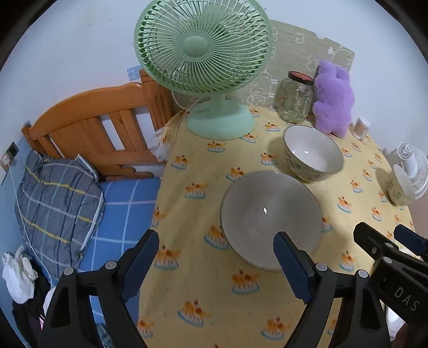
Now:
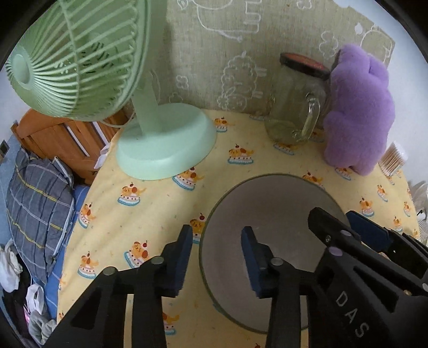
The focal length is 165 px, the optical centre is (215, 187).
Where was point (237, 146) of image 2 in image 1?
[268, 123]
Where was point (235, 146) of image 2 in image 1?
[268, 123]
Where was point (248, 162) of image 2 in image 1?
[277, 130]
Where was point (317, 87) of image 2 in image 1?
[308, 89]
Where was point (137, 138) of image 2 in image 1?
[208, 117]
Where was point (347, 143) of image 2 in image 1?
[327, 117]
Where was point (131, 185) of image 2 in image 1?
[213, 142]
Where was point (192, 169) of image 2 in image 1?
[248, 133]
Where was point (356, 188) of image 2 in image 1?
[337, 143]
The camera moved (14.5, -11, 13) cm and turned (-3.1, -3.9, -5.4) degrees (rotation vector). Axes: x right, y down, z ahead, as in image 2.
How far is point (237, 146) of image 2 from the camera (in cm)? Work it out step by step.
Same point in image 1: (268, 123)
Lens distortion: too large to triangulate
Estimated depth ≈ 24.1 cm
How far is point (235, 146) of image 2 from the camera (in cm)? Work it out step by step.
Same point in image 1: (268, 123)
Lens distortion: too large to triangulate
Estimated depth ≈ 24.2 cm
